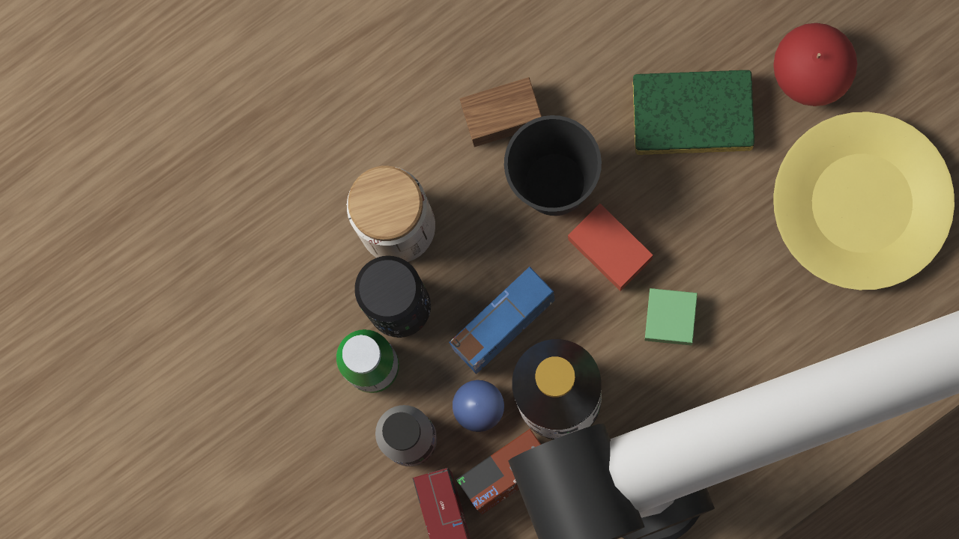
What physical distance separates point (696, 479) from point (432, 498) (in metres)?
0.419

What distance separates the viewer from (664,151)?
94.03 inches

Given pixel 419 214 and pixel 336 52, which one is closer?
pixel 419 214

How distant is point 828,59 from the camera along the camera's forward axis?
234.3cm

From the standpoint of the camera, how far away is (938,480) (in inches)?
121.49

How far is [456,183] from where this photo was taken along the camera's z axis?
2.407 metres

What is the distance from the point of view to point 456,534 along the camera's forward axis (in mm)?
2304

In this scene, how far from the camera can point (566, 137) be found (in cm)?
234.6

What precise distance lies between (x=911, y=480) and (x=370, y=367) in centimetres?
98.7

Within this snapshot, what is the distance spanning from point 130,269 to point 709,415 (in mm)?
658

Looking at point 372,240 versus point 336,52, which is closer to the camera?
point 372,240

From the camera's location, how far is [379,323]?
228.4cm

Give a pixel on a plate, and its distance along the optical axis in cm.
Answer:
(864, 201), 238.6 cm

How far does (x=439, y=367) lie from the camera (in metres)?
2.389

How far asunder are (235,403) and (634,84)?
427mm

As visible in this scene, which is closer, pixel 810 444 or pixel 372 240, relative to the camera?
pixel 810 444

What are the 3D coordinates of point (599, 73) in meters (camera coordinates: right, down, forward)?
(0.101, -0.165, 2.413)

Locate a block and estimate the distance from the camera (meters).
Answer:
(670, 317), 2.361 meters

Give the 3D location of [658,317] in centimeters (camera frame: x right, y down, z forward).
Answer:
(14.8, 4.0, 236.2)
